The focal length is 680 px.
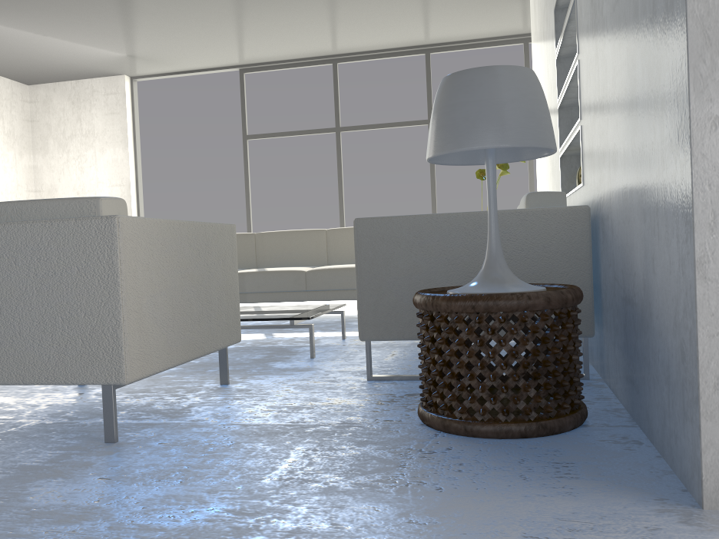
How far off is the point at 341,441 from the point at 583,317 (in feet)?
3.31

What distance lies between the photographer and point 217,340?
2.30 m

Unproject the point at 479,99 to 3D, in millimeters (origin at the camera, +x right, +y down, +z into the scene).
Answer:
(301, -426, 1708)

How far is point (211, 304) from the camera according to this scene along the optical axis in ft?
7.44

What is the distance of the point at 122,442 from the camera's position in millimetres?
1776

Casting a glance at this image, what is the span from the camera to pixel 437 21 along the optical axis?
6126 mm

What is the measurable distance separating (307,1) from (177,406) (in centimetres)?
419

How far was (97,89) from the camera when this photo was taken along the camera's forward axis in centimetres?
742

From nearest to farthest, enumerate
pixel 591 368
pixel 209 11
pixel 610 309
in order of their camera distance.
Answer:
pixel 610 309, pixel 591 368, pixel 209 11

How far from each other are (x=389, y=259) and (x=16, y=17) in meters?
4.70

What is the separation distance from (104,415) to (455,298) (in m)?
0.96

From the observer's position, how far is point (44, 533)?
120cm

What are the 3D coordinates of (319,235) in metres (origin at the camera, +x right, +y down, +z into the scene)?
(-0.30, -0.26, 5.13)

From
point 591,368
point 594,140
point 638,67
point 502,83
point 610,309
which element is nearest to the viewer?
point 638,67

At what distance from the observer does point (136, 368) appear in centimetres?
178

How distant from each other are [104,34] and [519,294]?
18.2 ft

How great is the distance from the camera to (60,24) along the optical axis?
5.72m

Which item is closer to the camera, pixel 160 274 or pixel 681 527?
pixel 681 527

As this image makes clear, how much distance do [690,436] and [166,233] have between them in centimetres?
143

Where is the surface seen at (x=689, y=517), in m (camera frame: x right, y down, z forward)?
(0.56, 0.42, 1.16)

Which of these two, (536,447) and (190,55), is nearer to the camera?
(536,447)

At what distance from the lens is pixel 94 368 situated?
5.77 ft
